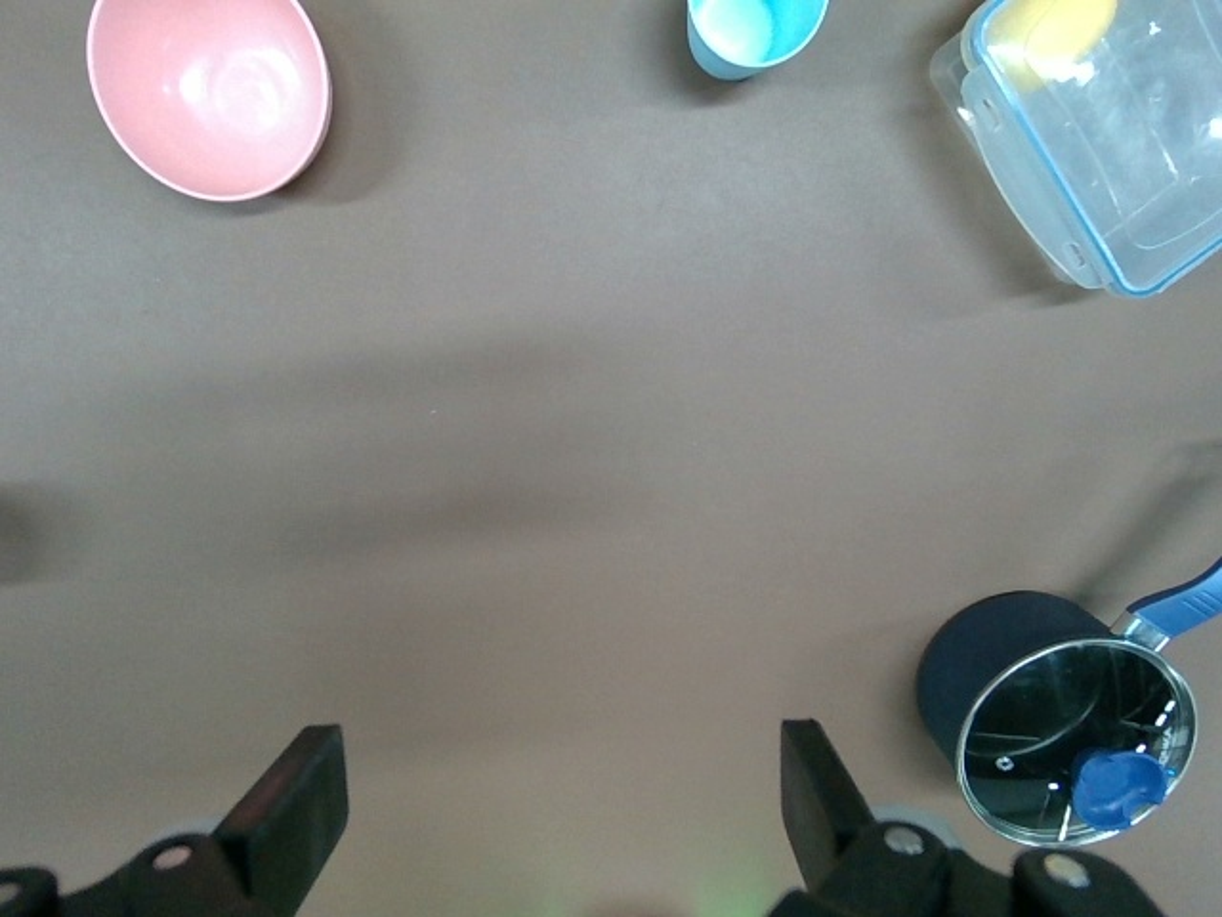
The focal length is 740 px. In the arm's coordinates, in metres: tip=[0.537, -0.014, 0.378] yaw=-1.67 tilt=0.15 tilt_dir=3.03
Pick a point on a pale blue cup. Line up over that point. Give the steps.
Pale blue cup: pixel (739, 39)
Where the gripper would land: (596, 406)
Offset right in the picture ≈ 0.093 m
Offset up in the picture ≈ 0.236 m
Picture right, in the arm's axes = (cos(yaw), sin(yaw)) = (cos(-1.67), sin(-1.67)) = (-0.099, -0.995)
Picture up, in the arm's axes = (-sin(yaw), cos(yaw)) = (0.995, -0.099)
Move = offset right · picture right + offset up · picture up = 0.093 · (-0.099, -0.995) + 0.236 · (0.995, -0.099) = (0.226, -0.116) m
Goal = tip + move = (0.537, -0.014) + (0.226, -0.116) = (0.763, -0.130) m
Distance to move = √(0.226² + (-0.116)²) = 0.254 m
Lined up already (within 0.02 m)? 0.254 ≥ 0.02, so no
